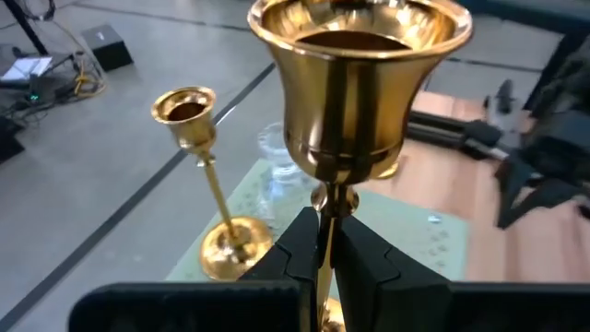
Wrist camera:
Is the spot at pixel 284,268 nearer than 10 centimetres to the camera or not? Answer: Yes
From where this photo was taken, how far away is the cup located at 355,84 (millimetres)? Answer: About 60 millimetres
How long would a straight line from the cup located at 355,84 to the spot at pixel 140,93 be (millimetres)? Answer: About 2630 millimetres
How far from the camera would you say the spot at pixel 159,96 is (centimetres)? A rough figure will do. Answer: About 227 centimetres
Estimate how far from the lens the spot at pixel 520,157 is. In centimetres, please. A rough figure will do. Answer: About 35 centimetres
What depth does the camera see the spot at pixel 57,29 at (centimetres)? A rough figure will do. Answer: About 297 centimetres
